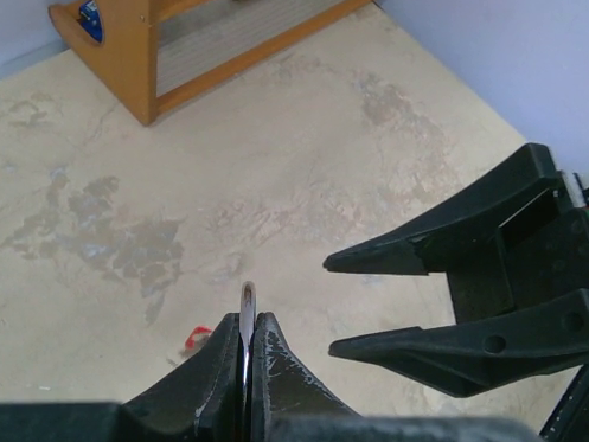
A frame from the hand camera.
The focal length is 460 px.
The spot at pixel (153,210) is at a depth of twenty inches.
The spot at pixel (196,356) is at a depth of four inches.
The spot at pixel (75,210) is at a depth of nineteen inches.
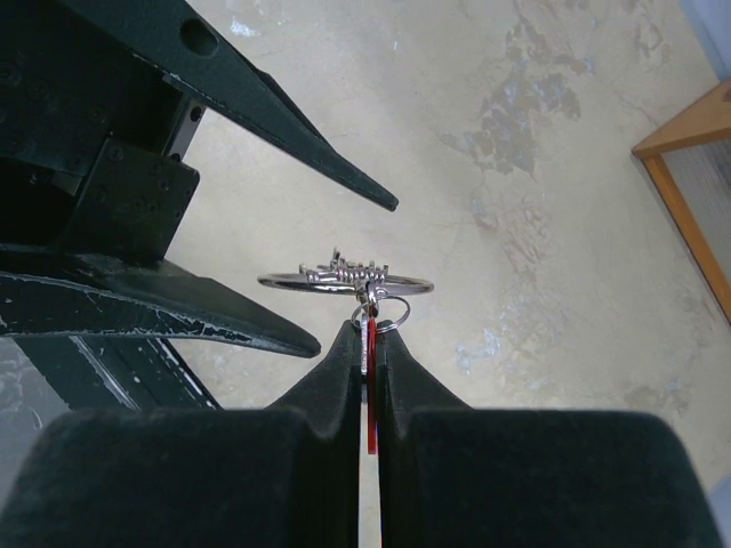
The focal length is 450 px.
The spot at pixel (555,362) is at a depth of twenty-one inches.
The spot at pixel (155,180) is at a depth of six inches.
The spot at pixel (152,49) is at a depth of four inches.
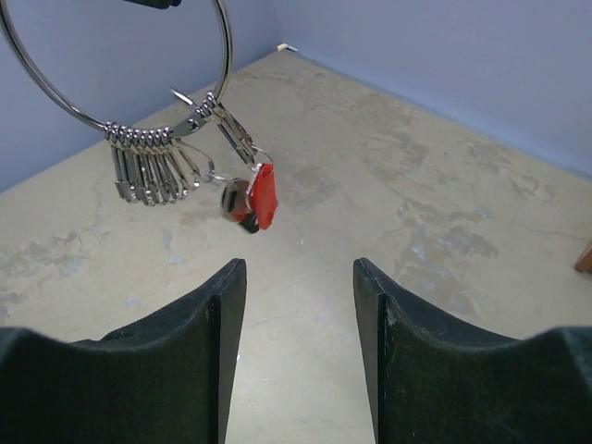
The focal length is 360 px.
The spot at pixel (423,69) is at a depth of twenty-four inches.
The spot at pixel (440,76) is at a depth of twenty-three inches.
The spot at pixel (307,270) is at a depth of seventeen inches.
